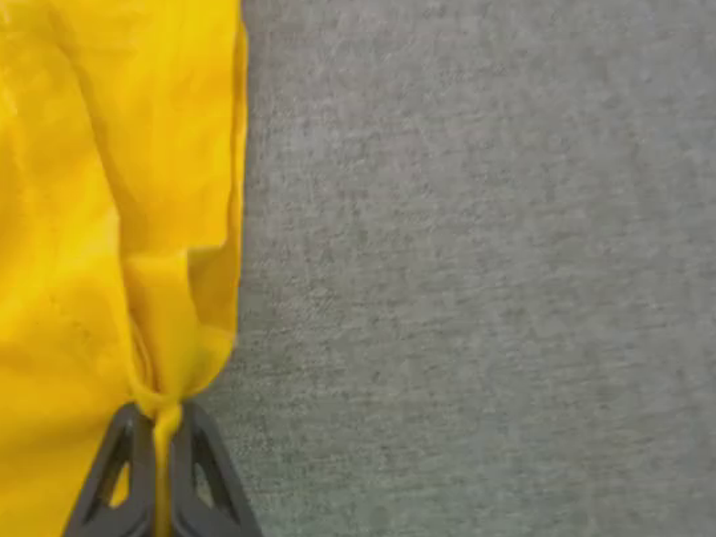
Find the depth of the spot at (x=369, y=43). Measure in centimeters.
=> 15.7 centimeters
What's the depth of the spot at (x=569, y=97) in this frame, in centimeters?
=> 16.4 centimeters
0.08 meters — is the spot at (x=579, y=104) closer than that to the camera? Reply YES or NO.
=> NO
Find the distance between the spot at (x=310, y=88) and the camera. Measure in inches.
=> 5.9 inches
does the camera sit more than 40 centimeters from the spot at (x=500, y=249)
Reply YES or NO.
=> NO
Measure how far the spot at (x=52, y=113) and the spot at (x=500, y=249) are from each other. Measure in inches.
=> 3.7 inches
